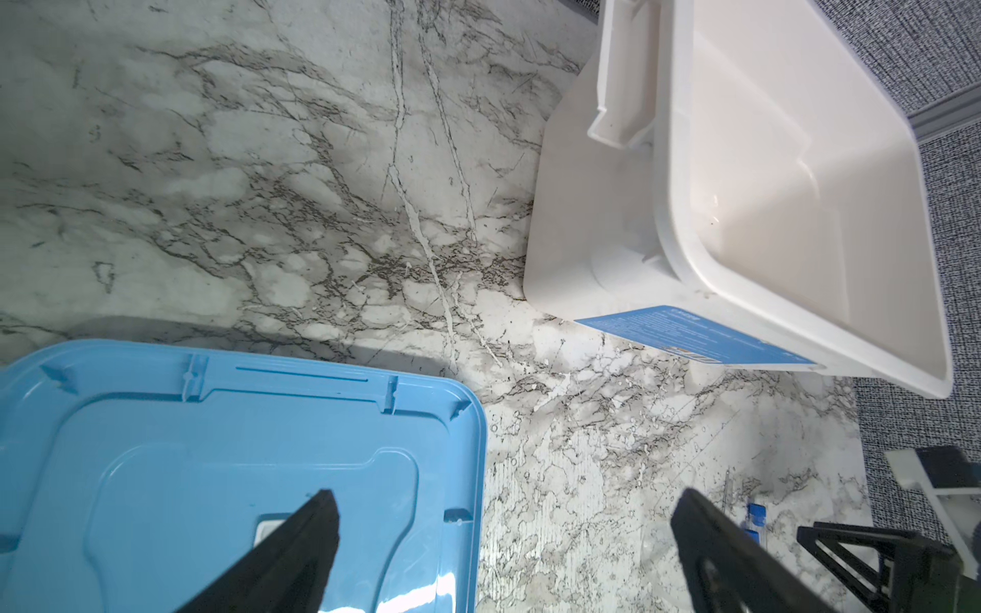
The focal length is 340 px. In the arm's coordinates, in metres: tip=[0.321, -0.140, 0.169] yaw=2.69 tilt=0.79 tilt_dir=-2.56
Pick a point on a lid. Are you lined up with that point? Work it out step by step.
Lid: pixel (212, 450)
Where the gripper would land if lowered vertically: (393, 437)
Error right in the image: about -0.096 m
Error up in the image: about 0.000 m
Image right, in the arm's axes = (cos(yaw), sin(yaw)) = (cos(2.69), sin(2.69)) = (-0.900, 0.436)
Image up, in the arm's axes = (-sin(yaw), cos(yaw)) = (-0.436, -0.900)
Move = error right * image right + error up * image up = -0.096 * (-0.900, 0.436) + 0.000 * (-0.436, -0.900) = (0.086, -0.042) m
Target = tip + move = (0.321, -0.140) + (0.086, -0.042) = (0.407, -0.182) m
Distance to move = sqrt(0.086^2 + (-0.042)^2) = 0.096 m
Lined up (within 0.02 m)? 0.096 >= 0.02, so no
